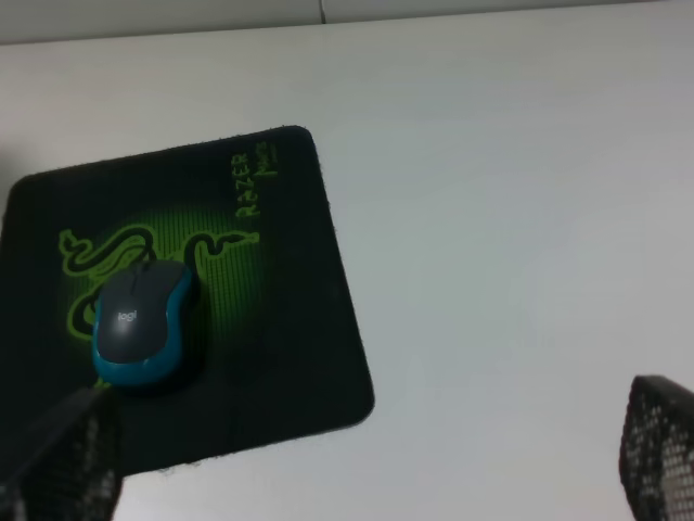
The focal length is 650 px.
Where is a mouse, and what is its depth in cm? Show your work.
Location: (143, 299)
Endpoints: (95, 317), (182, 327)
Size in the image = √((182 - 95)² + (327 - 317)²) = 88 px
Actual size ≈ 5.3 cm
Distance = focal length × actual size / size in the image = 650 × 5.3 / 88 = 39.1 cm
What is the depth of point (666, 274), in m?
0.422
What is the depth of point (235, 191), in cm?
50.6
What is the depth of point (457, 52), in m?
0.586
